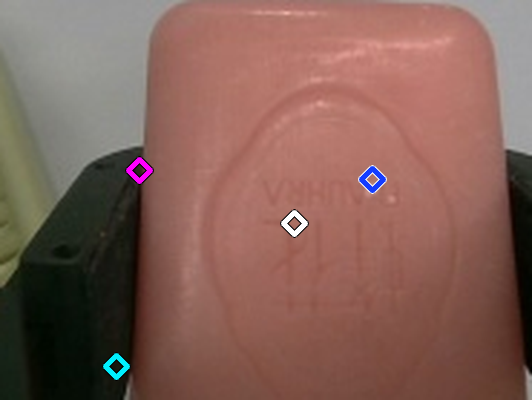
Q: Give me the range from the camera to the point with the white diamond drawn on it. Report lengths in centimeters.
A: 8.0 centimetres
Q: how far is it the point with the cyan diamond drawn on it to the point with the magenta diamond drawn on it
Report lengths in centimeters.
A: 2.7 centimetres
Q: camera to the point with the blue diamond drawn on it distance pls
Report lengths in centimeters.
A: 8.1 centimetres
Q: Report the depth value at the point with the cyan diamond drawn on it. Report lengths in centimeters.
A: 7.7 centimetres
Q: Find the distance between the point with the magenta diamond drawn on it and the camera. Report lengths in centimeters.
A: 8.9 centimetres
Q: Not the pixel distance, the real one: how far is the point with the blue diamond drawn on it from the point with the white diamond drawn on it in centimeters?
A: 1.2 centimetres
